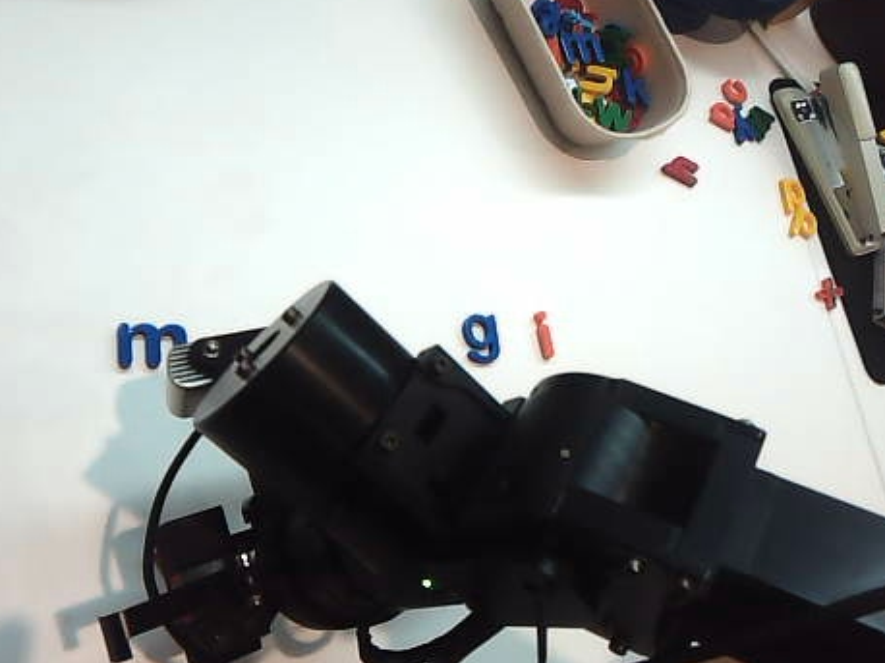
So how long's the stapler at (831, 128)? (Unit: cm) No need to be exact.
~15cm

